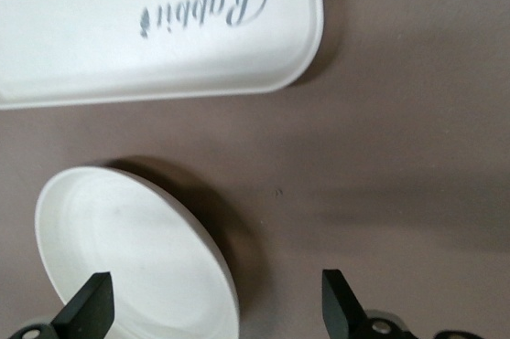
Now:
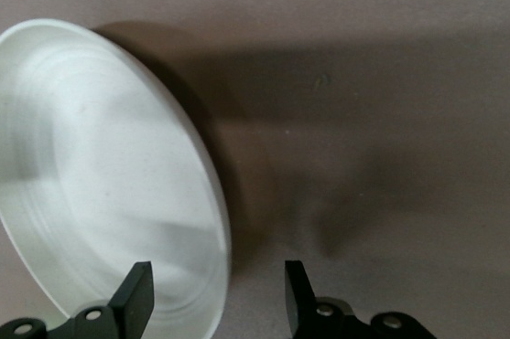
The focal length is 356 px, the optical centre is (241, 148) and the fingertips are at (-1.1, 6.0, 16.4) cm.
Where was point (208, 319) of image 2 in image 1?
out of view
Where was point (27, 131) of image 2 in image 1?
[74, 227]
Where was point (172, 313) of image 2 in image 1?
out of view
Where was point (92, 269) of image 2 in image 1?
[133, 322]
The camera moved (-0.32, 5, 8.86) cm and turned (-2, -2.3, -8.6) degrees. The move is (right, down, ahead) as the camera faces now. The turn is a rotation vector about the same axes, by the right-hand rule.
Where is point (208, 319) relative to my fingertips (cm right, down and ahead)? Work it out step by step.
In image 1: out of view, so can't triangulate
Depth by eye ≈ 17.6 cm
Right of the camera = (x - centre x) * depth / focal length = (208 - 241) * 17.6 / 356 = -1.6 cm
Down from the camera = (y - centre y) * depth / focal length = (319 - 148) * 17.6 / 356 = 8.5 cm
Offset = (right, down, depth) - fingertips = (-1.6, 8.5, 17.6) - (-1.1, 6.0, 16.4) = (-0.5, 2.5, 1.2) cm
Between the fingers? no
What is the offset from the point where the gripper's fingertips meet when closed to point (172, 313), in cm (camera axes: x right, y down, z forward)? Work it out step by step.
In image 1: out of view, so can't triangulate
Depth by eye ≈ 20.9 cm
Right of the camera = (x - centre x) * depth / focal length = (172 - 241) * 20.9 / 356 = -4.1 cm
Down from the camera = (y - centre y) * depth / focal length = (313 - 148) * 20.9 / 356 = 9.7 cm
Offset = (right, down, depth) - fingertips = (-4.1, 9.7, 20.9) - (-1.1, 6.0, 16.4) = (-3.0, 3.7, 4.5) cm
Between the fingers? no
